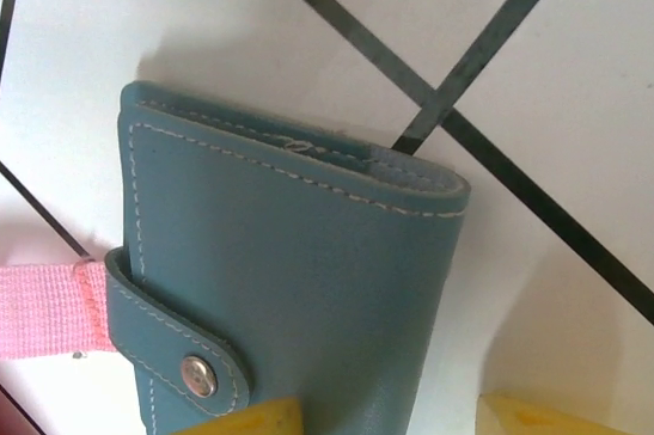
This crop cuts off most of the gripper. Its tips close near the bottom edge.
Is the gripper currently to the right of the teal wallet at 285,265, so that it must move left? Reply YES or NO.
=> YES
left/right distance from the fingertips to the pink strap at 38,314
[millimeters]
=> About 97 millimeters left.
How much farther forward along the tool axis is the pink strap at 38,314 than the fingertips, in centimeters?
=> About 4.0 centimeters.
